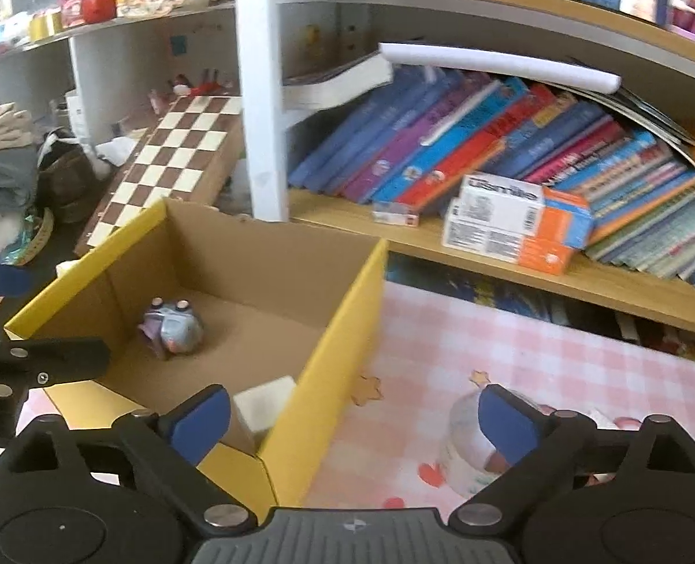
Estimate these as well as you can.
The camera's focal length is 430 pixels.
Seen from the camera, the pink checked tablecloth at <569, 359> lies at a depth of 397 mm.
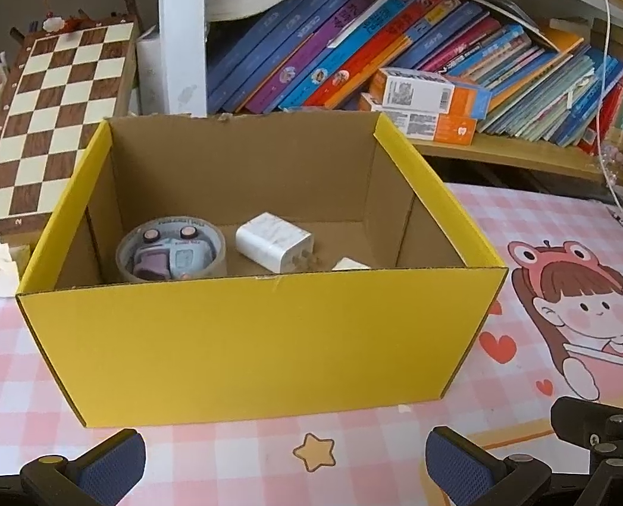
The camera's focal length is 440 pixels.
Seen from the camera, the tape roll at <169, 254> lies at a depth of 317 mm.
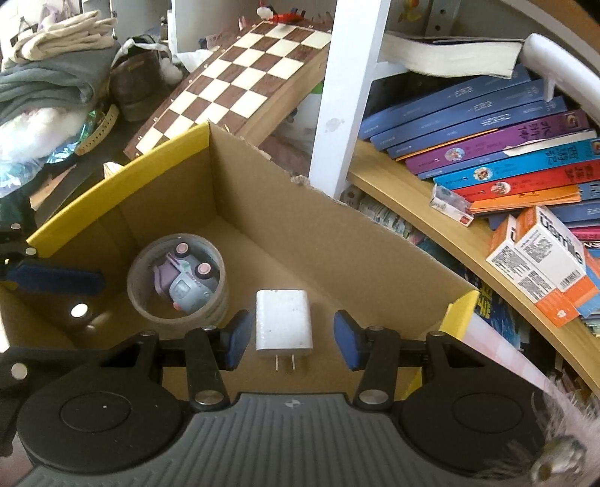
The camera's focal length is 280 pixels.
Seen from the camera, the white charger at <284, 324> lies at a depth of 207 mm.
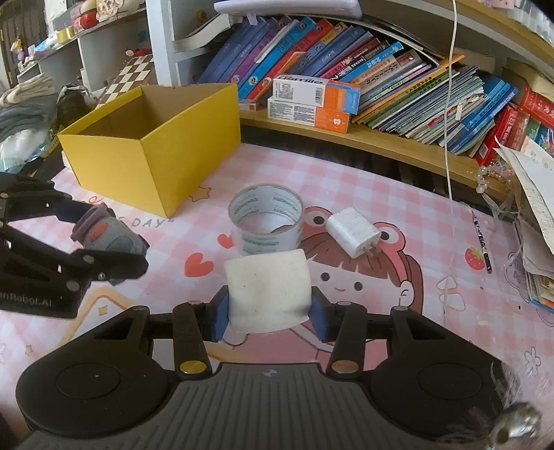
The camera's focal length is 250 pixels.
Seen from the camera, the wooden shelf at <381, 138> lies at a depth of 397 mm.
